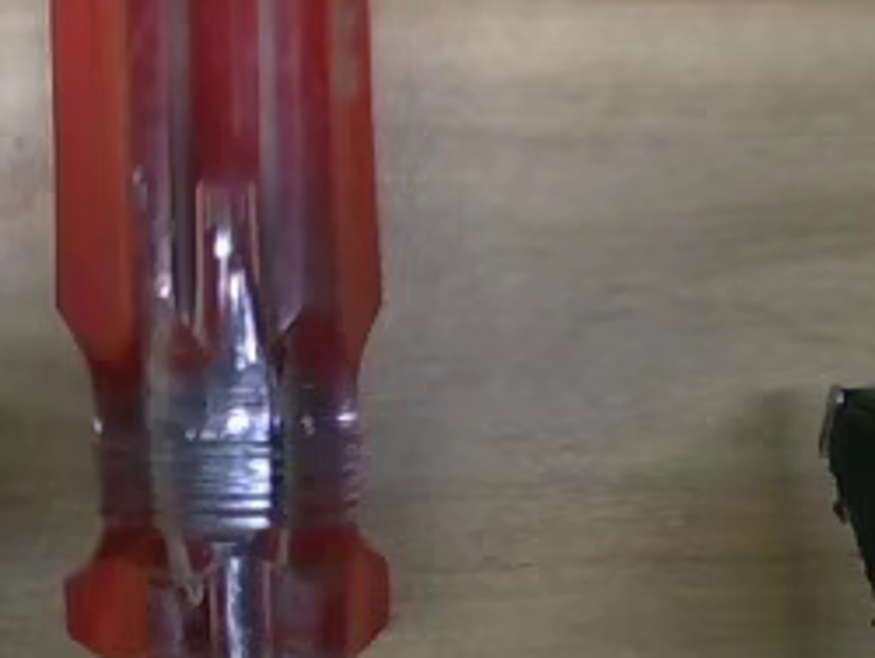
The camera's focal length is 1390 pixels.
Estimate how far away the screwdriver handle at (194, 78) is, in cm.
9.4
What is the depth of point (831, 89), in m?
0.112
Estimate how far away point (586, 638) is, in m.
0.109
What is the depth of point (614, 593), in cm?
11.0
